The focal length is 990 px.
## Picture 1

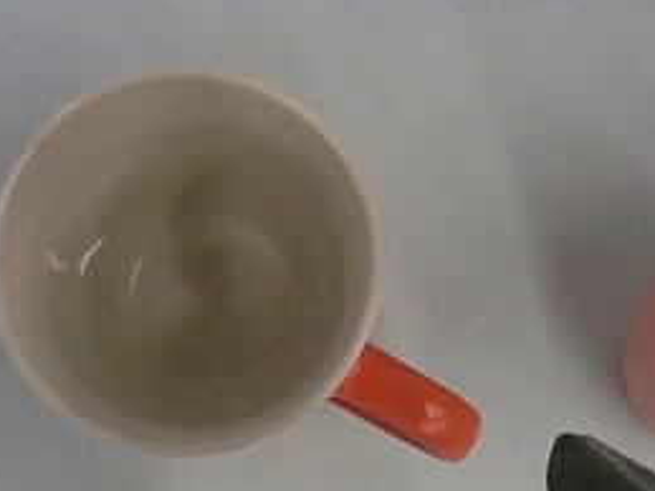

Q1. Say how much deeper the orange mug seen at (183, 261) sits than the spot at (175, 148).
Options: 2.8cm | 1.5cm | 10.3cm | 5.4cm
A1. 5.4cm

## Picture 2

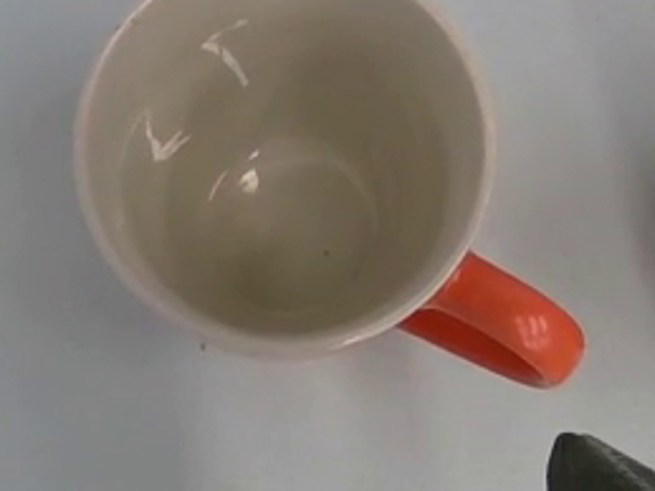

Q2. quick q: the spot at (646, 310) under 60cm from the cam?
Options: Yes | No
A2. Yes

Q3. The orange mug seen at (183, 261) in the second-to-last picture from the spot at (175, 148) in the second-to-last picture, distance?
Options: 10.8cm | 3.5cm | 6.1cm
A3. 6.1cm

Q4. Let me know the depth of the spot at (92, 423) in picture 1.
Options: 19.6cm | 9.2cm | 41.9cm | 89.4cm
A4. 19.6cm

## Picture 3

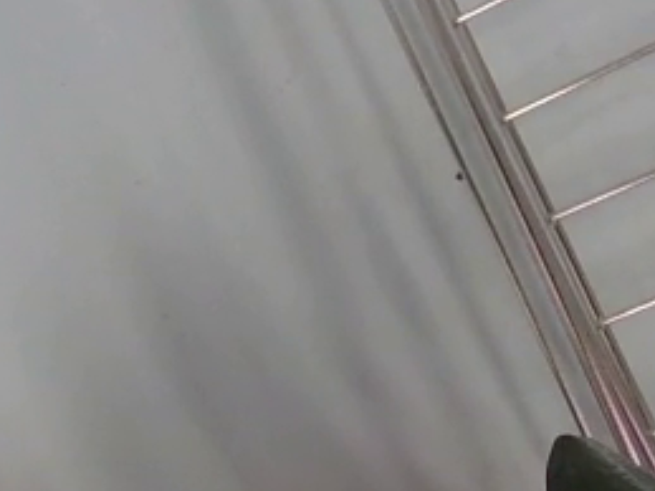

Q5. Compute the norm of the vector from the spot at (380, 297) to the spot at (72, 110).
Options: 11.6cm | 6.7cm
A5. 11.6cm

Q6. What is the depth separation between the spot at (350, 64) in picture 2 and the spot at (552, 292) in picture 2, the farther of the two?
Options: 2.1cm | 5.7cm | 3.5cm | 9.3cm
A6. 5.7cm

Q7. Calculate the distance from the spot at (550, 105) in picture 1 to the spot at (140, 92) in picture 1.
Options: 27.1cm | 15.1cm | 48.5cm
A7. 15.1cm

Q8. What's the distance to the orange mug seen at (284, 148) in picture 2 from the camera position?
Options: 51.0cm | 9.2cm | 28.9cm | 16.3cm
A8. 28.9cm

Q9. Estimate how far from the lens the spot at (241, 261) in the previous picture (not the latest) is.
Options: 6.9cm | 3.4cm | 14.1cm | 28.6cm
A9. 28.6cm

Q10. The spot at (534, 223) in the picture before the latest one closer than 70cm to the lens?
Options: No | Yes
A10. Yes

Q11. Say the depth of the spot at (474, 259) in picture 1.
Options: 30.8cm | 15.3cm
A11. 30.8cm

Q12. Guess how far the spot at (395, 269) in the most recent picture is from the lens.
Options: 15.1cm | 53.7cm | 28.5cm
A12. 28.5cm

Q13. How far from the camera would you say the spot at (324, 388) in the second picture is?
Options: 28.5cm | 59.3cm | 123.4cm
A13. 28.5cm

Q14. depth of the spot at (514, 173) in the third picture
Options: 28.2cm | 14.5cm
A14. 28.2cm

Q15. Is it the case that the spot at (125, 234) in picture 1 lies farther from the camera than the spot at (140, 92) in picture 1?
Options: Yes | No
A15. Yes

